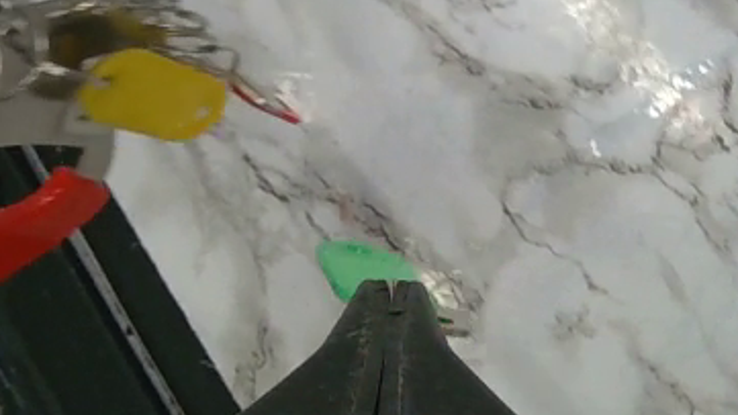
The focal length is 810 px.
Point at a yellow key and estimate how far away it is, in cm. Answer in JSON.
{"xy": [150, 95], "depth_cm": 19.9}
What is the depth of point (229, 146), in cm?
36.3
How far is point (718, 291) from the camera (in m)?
0.297
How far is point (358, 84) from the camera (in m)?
0.346
